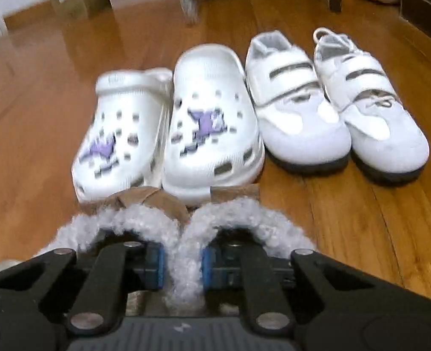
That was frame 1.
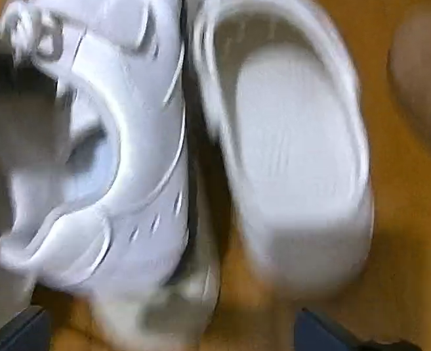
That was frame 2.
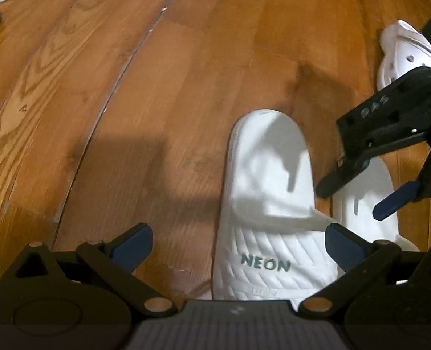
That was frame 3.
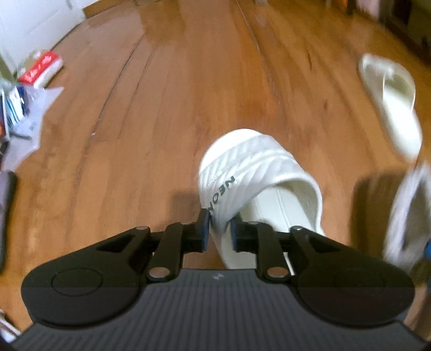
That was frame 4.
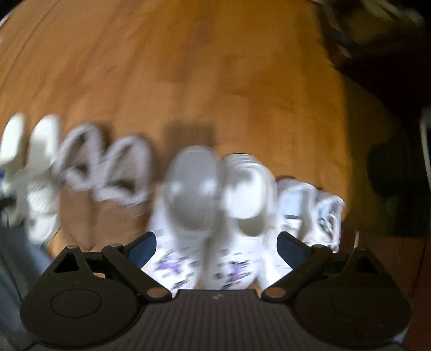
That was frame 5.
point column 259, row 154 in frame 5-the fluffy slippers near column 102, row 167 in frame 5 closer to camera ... The fluffy slippers near column 102, row 167 in frame 5.
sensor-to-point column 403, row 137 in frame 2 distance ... 14.0 inches.
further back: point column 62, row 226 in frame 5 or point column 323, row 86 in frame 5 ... Point column 323, row 86 in frame 5.
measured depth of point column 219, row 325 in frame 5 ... 1.8 inches.
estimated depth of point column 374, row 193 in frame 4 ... 8.3 inches.
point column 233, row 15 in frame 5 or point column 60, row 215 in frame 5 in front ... Point column 60, row 215 in frame 5.
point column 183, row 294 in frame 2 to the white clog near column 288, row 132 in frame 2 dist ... 4.7 inches.
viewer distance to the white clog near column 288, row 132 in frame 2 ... 12.2 inches.
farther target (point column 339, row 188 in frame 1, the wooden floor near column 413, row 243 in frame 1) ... Point column 339, row 188 in frame 1.
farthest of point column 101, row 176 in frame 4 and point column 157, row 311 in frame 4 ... Point column 101, row 176 in frame 4.
